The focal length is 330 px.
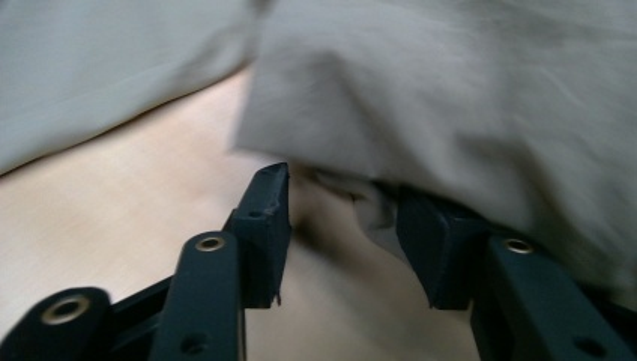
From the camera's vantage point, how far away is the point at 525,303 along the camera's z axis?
0.054m

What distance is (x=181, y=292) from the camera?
56 mm

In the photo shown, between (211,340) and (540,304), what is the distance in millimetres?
53

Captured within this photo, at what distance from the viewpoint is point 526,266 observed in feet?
0.204

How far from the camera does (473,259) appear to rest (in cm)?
7.5

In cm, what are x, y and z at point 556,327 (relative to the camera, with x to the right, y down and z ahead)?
(3.6, 2.2, 4.9)

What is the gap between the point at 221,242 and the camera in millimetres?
70

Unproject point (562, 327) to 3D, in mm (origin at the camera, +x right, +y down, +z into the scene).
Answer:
(37, 22, 49)

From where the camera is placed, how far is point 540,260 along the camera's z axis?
0.064m

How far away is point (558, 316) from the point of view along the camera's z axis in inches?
2.02

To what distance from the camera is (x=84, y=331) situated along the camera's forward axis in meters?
0.052

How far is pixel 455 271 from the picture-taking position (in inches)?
2.96

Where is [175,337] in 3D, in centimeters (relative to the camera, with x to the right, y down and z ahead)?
(-2.1, 2.3, 4.8)
